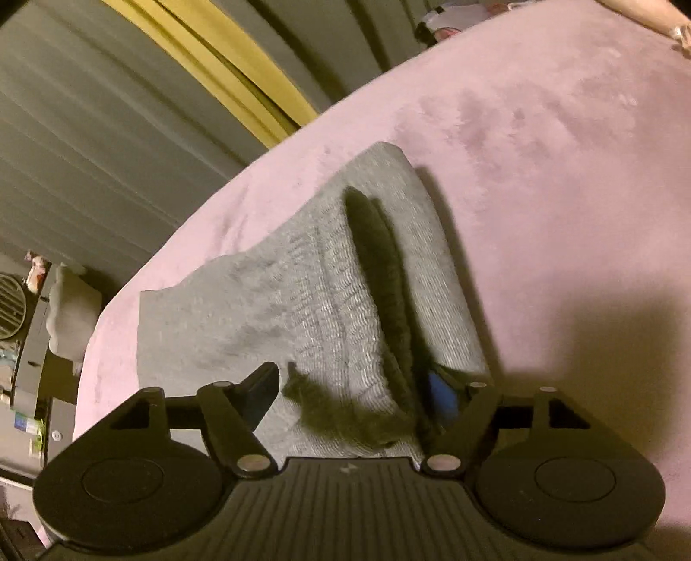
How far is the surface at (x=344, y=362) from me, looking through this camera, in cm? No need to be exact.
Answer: 14 centimeters.
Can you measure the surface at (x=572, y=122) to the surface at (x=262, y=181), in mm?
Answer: 366 millimeters.
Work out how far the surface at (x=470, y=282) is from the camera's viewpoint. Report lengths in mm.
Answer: 186 millimeters.
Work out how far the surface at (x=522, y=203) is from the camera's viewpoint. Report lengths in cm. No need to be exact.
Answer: 19 centimeters.
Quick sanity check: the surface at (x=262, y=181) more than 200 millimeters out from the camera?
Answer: Yes.
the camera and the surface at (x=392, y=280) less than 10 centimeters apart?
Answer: No.
